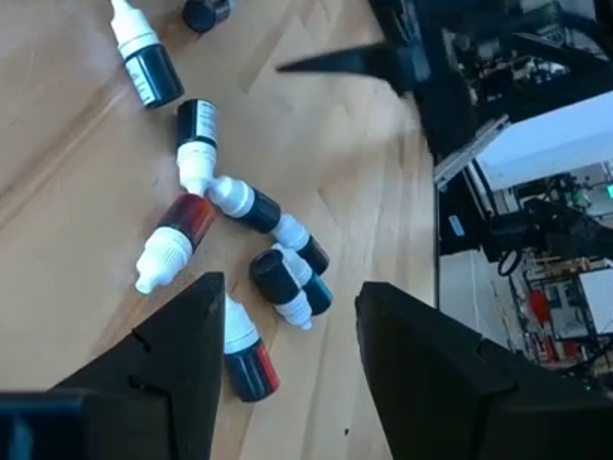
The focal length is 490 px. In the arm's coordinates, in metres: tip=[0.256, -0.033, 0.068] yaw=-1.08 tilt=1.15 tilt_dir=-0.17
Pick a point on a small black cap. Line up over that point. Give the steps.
Small black cap: pixel (204, 9)
Going straight down, the gripper lands at: (75, 339)
Error right in the image ≈ 0.037 m
Error up in the image ≈ 0.173 m
Image right, in the arm's axes = (cos(yaw), sin(yaw)) = (cos(-1.08), sin(-1.08)) = (0.471, -0.882)
Image up, in the arm's axes = (-sin(yaw), cos(yaw)) = (0.882, 0.471)
Move = error right × image right + error up × image up = 0.037 × (0.471, -0.882) + 0.173 × (0.882, 0.471) = (0.170, 0.049) m
New position = tip + move = (0.256, -0.033) + (0.170, 0.049) = (0.426, 0.016) m
Distance to move = √(0.170² + 0.049²) = 0.177 m
Already lined up (within 0.02 m)? 0.177 ≥ 0.02, so no
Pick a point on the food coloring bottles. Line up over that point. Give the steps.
Food coloring bottles: pixel (186, 218)
Going straight down, the gripper lands at: (75, 339)
Error right in the image ≈ 0.032 m
Error up in the image ≈ 0.051 m
Image right, in the arm's axes = (cos(yaw), sin(yaw)) = (cos(-1.08), sin(-1.08)) = (0.471, -0.882)
Image up, in the arm's axes = (-sin(yaw), cos(yaw)) = (0.882, 0.471)
Move = error right × image right + error up × image up = 0.032 × (0.471, -0.882) + 0.051 × (0.882, 0.471) = (0.060, -0.004) m
New position = tip + move = (0.256, -0.033) + (0.060, -0.004) = (0.316, -0.037) m
Distance to move = √(0.060² + (-0.004)²) = 0.060 m
Already lined up (within 0.02 m)? 0.060 ≥ 0.02, so no
